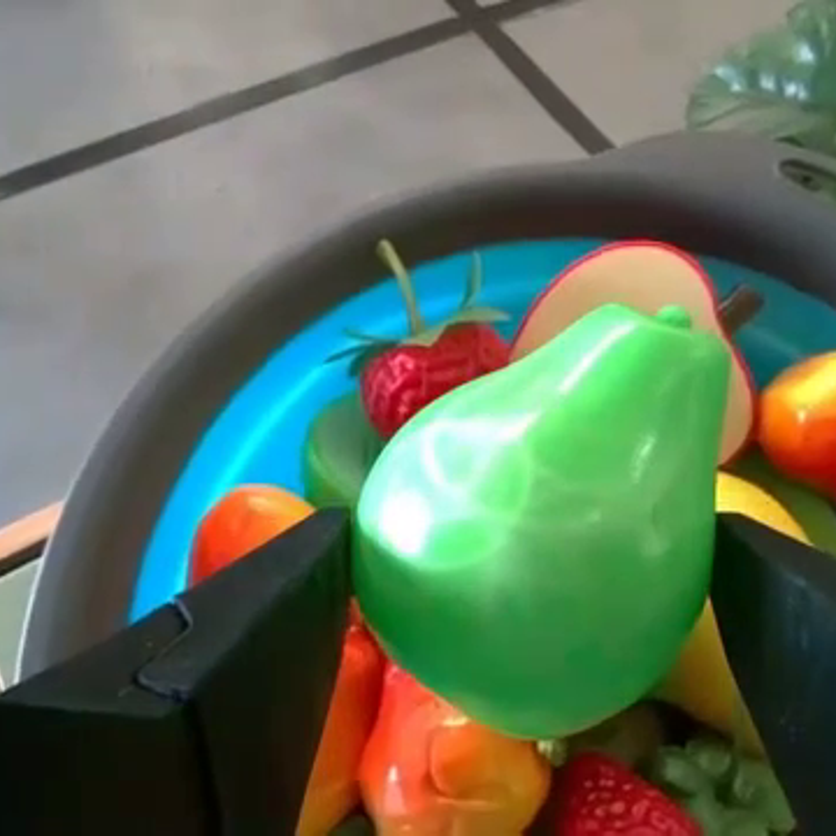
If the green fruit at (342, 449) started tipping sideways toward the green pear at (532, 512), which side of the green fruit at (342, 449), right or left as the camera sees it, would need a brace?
right

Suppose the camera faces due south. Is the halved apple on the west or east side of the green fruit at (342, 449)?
west

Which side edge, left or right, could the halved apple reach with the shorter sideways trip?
right

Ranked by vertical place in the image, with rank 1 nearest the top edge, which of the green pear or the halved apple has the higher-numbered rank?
the green pear

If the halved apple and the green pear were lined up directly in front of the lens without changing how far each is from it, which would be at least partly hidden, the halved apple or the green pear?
the halved apple

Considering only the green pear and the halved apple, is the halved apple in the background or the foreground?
the background

